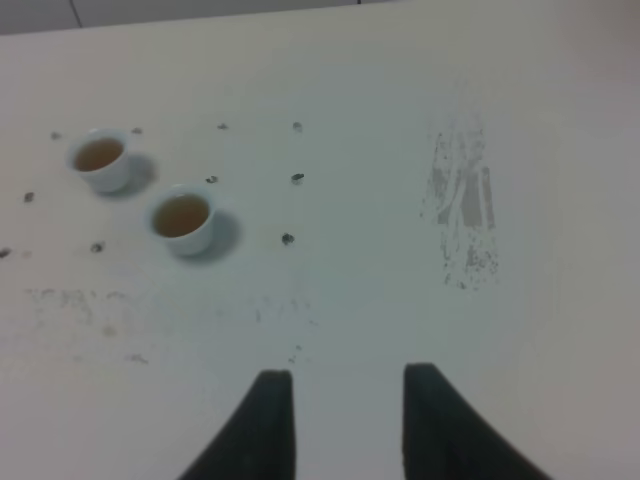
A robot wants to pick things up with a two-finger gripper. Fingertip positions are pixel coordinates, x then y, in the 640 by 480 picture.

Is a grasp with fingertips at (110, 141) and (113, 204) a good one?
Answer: Yes

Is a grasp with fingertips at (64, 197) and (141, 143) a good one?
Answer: Yes

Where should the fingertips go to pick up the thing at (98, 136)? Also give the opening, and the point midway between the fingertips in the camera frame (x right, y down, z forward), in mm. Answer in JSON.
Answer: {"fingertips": [[68, 182], [147, 157]], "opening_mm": 70, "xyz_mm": [-184, -65, 531]}

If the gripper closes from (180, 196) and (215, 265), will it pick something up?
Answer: Yes

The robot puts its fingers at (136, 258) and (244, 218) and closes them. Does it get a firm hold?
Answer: Yes

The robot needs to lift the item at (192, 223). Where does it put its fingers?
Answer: [[143, 244], [229, 210]]

